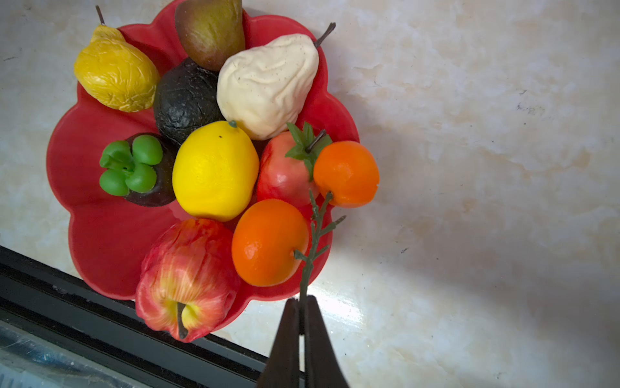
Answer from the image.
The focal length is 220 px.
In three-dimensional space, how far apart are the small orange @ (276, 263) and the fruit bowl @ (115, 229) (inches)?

approximately 6.8 inches

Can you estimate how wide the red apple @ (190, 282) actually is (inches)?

approximately 2.5 inches

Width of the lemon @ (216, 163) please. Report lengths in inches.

approximately 2.4 inches

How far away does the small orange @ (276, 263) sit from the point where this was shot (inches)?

approximately 4.7 inches

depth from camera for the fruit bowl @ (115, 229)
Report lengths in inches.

approximately 7.7 inches

